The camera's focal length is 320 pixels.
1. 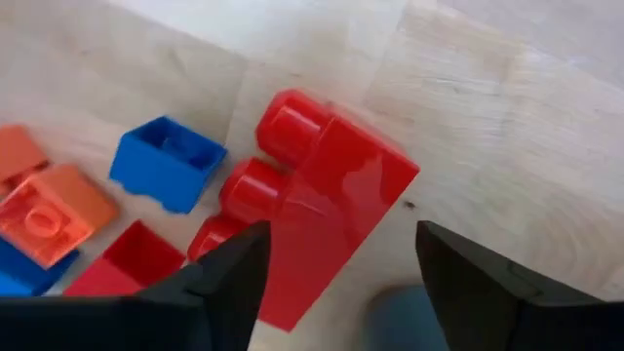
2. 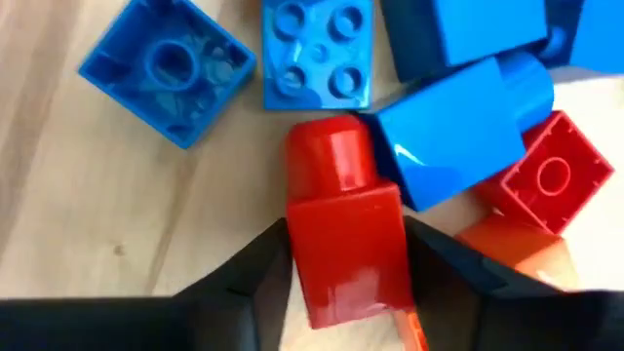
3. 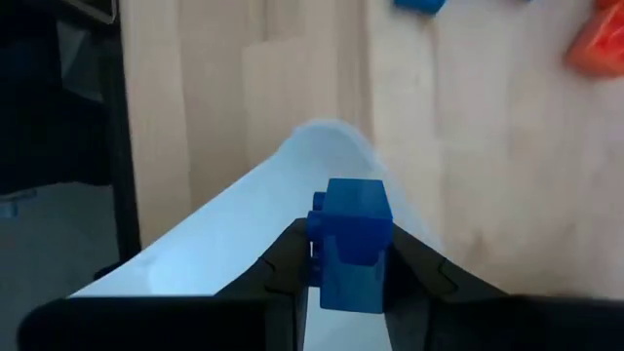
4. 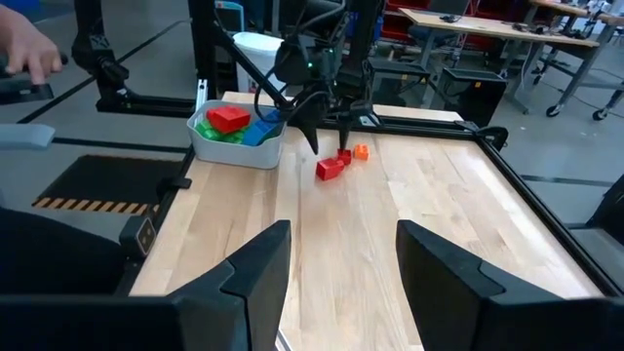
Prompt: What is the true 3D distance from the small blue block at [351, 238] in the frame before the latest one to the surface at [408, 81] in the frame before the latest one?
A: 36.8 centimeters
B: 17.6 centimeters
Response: B

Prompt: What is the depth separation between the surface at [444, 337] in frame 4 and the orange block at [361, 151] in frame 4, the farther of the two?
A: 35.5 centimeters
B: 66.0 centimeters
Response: B

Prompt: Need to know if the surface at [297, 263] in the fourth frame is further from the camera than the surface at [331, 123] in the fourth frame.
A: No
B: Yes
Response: A

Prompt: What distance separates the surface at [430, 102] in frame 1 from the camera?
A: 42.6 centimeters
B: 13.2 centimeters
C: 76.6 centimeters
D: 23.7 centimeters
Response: B

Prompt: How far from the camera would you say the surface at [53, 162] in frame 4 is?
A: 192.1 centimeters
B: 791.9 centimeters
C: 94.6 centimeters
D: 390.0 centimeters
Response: A

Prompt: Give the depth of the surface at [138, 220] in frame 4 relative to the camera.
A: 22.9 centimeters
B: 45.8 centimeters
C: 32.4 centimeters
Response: B

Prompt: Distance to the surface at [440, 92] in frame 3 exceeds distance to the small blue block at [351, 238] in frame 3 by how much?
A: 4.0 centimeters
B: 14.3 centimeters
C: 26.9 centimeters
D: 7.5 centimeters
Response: B

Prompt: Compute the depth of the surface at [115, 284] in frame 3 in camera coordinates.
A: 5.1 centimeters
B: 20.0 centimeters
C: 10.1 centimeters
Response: B

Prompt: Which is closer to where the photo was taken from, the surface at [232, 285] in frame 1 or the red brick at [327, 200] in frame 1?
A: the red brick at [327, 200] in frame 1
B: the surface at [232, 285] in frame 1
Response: B

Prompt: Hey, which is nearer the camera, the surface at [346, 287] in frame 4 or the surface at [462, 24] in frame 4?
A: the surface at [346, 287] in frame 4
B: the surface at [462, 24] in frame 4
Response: A

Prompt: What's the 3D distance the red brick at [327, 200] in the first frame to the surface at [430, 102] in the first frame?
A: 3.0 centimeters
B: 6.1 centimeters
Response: B

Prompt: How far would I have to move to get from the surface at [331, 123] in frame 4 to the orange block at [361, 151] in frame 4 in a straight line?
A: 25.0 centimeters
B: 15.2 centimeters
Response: B

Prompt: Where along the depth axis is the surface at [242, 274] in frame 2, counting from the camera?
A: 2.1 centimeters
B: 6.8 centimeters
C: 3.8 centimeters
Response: B

